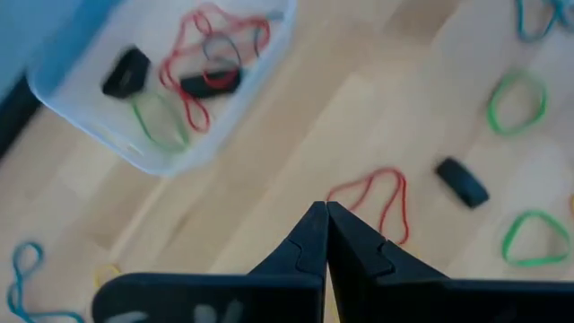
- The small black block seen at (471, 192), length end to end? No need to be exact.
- 51 millimetres
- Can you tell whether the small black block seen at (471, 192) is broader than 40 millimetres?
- No
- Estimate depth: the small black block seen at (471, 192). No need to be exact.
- 266 millimetres
